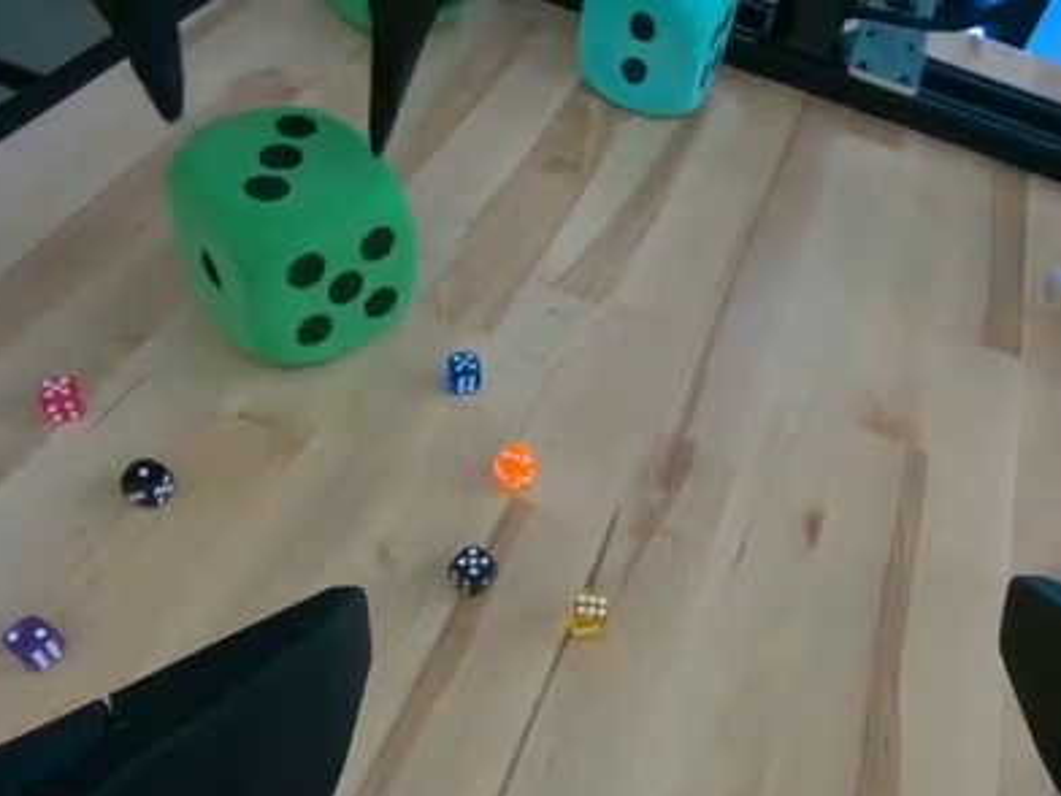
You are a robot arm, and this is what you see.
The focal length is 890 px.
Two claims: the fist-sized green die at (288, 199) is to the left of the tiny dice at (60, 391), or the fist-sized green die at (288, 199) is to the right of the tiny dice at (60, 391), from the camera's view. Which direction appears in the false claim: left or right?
left
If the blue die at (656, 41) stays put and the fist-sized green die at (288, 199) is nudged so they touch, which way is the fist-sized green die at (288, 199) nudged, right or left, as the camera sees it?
right
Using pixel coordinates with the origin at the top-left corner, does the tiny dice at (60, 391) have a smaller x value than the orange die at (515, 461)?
yes
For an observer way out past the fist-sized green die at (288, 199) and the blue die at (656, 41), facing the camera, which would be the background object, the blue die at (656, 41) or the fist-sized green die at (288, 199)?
the fist-sized green die
